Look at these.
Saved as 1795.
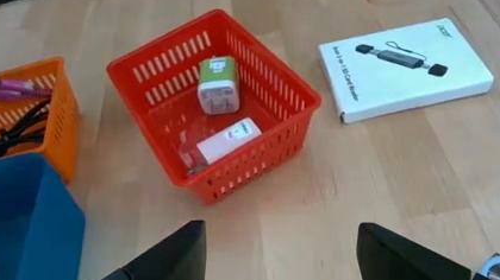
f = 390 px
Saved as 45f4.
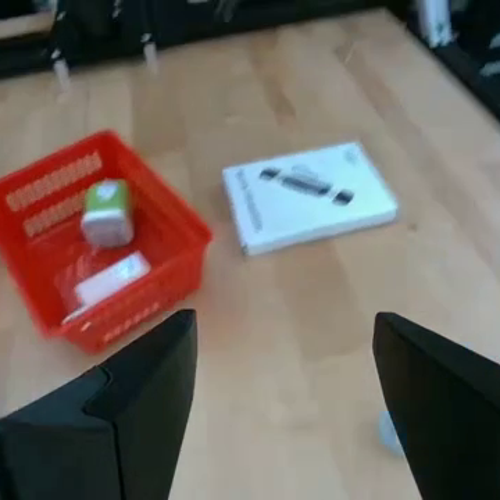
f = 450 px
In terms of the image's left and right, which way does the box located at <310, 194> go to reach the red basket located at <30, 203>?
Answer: Left
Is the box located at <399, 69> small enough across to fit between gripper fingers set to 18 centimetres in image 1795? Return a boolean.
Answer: True
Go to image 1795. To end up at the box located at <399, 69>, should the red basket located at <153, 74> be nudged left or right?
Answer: Right
